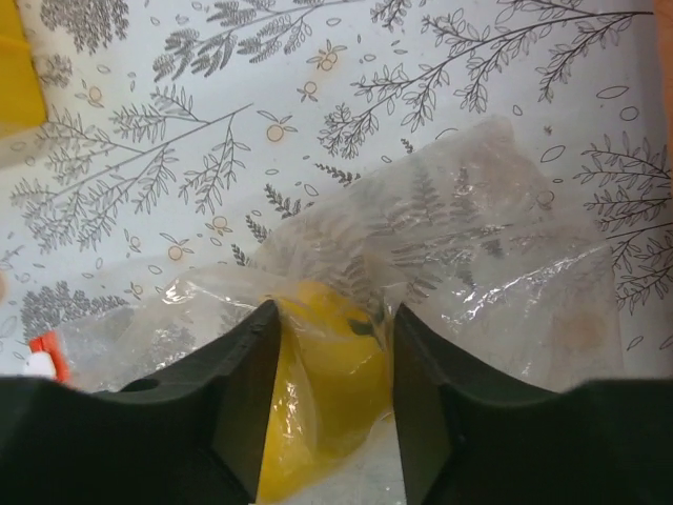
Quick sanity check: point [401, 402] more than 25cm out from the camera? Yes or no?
no
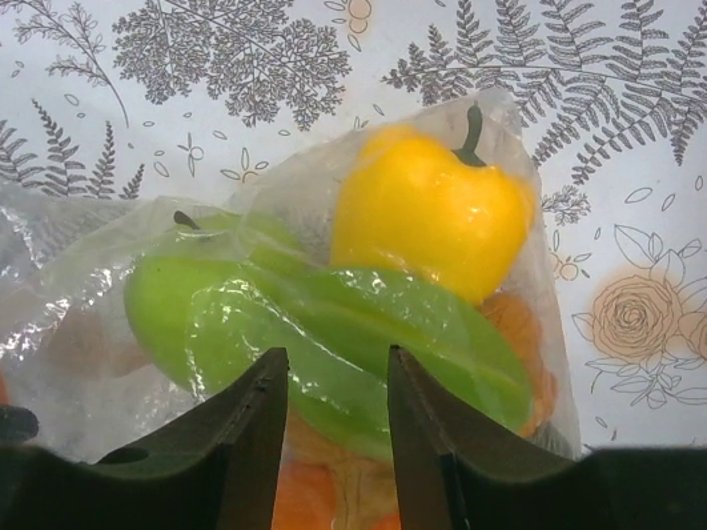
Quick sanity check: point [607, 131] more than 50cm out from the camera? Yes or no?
no
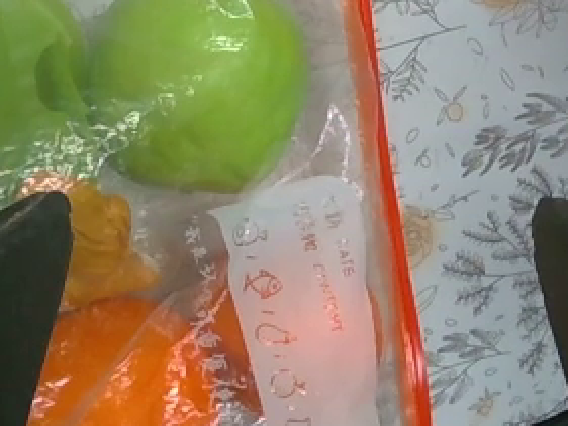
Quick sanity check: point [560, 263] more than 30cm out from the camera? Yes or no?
no
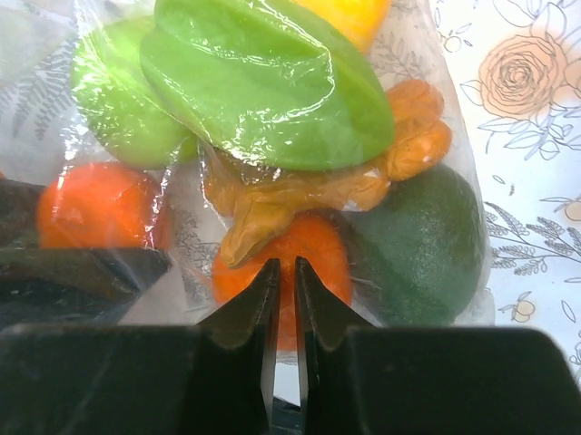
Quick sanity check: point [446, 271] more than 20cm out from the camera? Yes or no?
no
